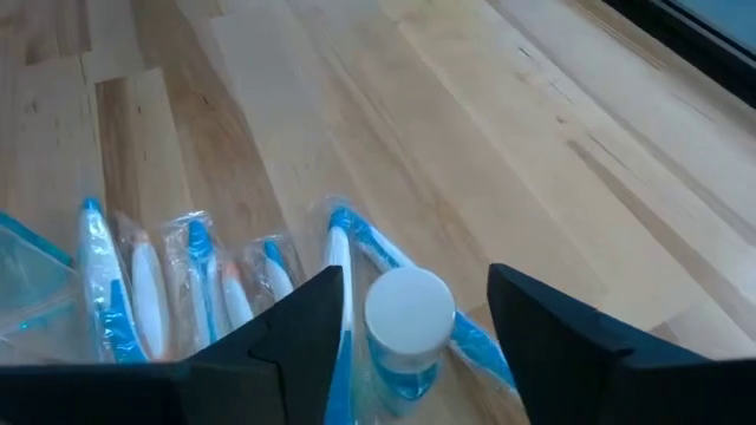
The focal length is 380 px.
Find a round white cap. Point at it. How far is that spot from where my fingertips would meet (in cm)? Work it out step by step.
Where the fingertips would meet: at (422, 277), depth ≈ 10.9 cm
Round white cap: at (410, 308), depth ≈ 8.9 cm
Ahead = object depth - fingertip depth = 8.9 - 10.9 = -2.0 cm
Right of the fingertips ≈ -0.5 cm
Down from the fingertips ≈ 0.4 cm
Total distance = √(ahead² + right² + down²) = √((-2.0)² + (-0.5)² + 0.4²) = 2.1 cm
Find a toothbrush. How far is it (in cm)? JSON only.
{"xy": [100, 265], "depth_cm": 16.7}
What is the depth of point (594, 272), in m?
0.186
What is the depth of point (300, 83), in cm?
26.3
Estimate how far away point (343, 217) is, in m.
0.189
